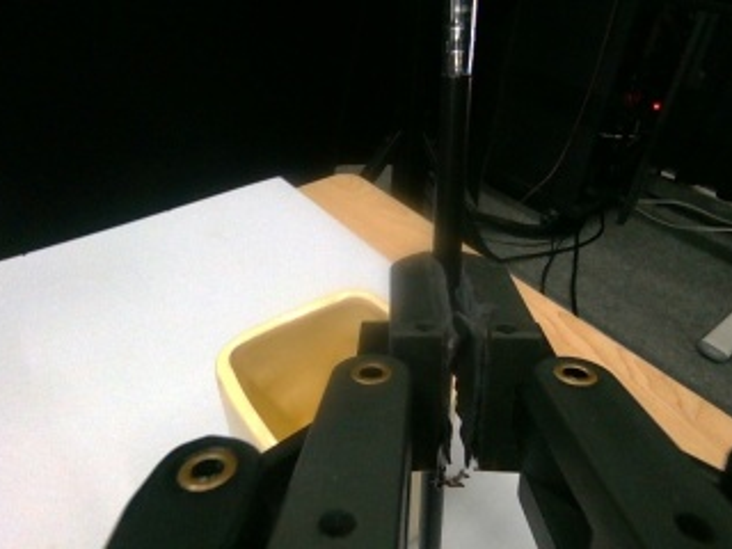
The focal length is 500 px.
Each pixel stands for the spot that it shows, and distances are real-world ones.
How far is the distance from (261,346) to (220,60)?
0.809 metres

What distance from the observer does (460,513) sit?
26.8 cm

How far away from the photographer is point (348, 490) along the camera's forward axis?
52 mm

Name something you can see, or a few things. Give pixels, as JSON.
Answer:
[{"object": "pen", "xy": [451, 172]}]

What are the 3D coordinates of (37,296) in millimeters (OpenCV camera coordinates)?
(-256, 17, 402)

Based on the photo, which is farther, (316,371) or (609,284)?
(609,284)

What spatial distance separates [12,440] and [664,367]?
130.9 centimetres

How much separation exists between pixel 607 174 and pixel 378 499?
5.877ft

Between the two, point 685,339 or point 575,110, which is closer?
point 685,339

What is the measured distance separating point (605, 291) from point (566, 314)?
1118 mm

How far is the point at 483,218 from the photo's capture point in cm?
160.9

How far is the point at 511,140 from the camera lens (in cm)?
161.5

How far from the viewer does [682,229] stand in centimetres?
166.7

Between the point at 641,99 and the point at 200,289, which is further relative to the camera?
the point at 641,99

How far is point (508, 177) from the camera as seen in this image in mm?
1686

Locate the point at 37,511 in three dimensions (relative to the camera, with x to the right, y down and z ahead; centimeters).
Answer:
(-17.2, 12.4, 27.0)

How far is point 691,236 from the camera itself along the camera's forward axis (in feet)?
5.364

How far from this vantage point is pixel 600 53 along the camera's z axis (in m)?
1.271
